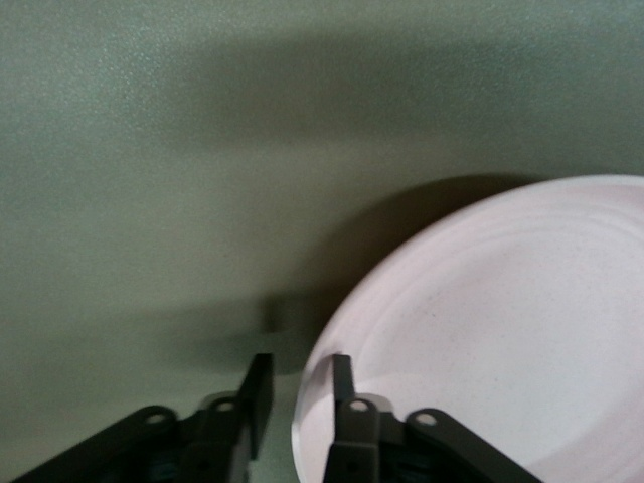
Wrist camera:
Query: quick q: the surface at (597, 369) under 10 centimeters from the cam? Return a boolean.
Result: false
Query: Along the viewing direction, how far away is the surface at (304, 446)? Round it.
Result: 15 centimeters
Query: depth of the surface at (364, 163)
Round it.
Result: 13 centimeters
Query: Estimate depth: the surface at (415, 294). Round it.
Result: 15 centimeters
